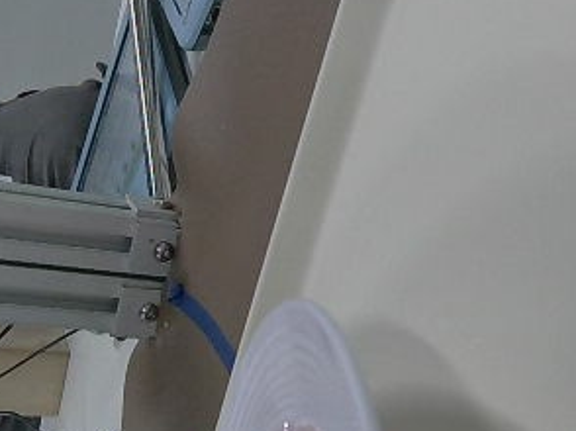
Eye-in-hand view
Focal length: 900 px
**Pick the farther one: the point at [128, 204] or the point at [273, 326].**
the point at [128, 204]

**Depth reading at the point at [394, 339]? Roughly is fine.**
259 mm

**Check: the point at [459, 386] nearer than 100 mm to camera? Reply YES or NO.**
NO

